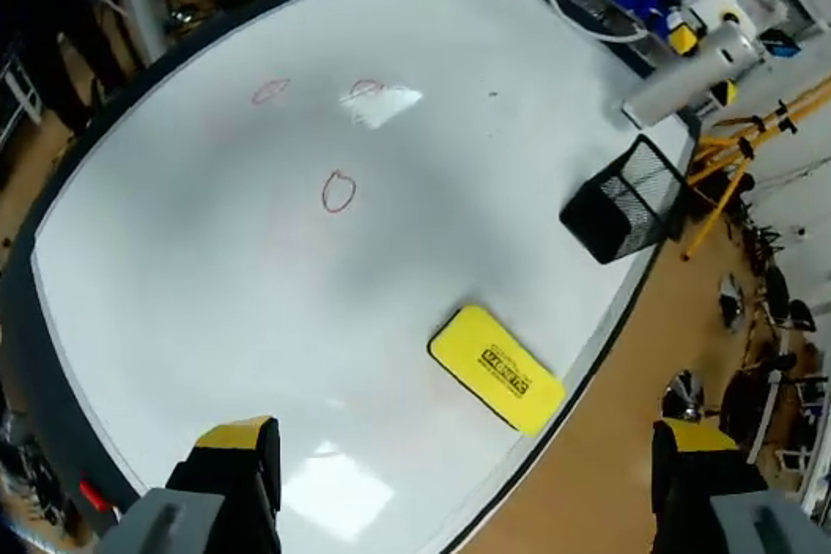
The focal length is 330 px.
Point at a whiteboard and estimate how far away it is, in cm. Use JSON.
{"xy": [358, 167], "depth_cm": 26.9}
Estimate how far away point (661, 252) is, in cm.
144.1
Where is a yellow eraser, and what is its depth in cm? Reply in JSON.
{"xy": [480, 353], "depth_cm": 23.6}
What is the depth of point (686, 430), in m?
0.074
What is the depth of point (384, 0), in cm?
33.2
